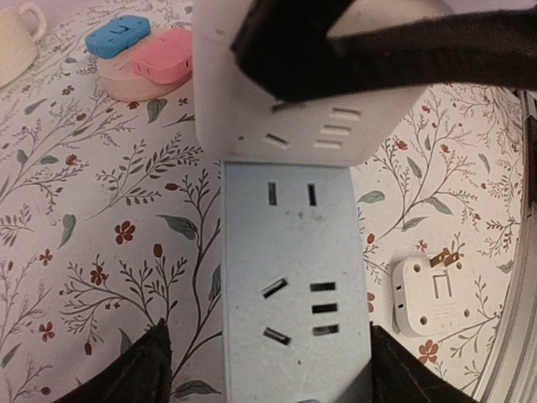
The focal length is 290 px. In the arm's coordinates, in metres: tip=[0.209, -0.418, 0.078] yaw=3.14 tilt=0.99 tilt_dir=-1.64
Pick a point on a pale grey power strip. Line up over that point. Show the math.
Pale grey power strip: pixel (297, 346)
Going straight down, the gripper lands at: (266, 342)
Error right in the picture ≈ 0.005 m
Error up in the picture ≈ -0.002 m
Picture right, in the arm's axes = (cos(yaw), sin(yaw)) = (cos(3.14), sin(3.14)) = (-1.000, 0.002)
Picture up, in the arm's axes = (-sin(yaw), cos(yaw)) = (-0.002, -1.000)
Move = error right · picture right + error up · picture up = 0.005 · (-1.000, 0.002) + (-0.002) · (-0.002, -1.000) = (-0.005, 0.002) m
Target = tip + move = (0.209, -0.418) + (-0.005, 0.002) = (0.204, -0.416) m
Length of the move = √((-0.005)² + 0.002²) = 0.005 m
Lined up to begin with (within 0.02 m)? 0.005 < 0.02, so yes
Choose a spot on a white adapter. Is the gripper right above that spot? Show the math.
White adapter: pixel (433, 301)
Going straight down, the gripper lands at: (266, 342)
Error right in the picture ≈ 0.116 m
Error up in the picture ≈ 0.019 m
Picture right, in the arm's axes = (cos(yaw), sin(yaw)) = (cos(3.14), sin(3.14)) = (-1.000, 0.002)
Picture up, in the arm's axes = (-sin(yaw), cos(yaw)) = (-0.002, -1.000)
Move = error right · picture right + error up · picture up = 0.116 · (-1.000, 0.002) + 0.019 · (-0.002, -1.000) = (-0.116, -0.019) m
Target = tip + move = (0.209, -0.418) + (-0.116, -0.019) = (0.093, -0.437) m
Length of the move = √((-0.116)² + (-0.019)²) = 0.118 m
Lined up (within 0.02 m)? 0.118 ≥ 0.02, so no
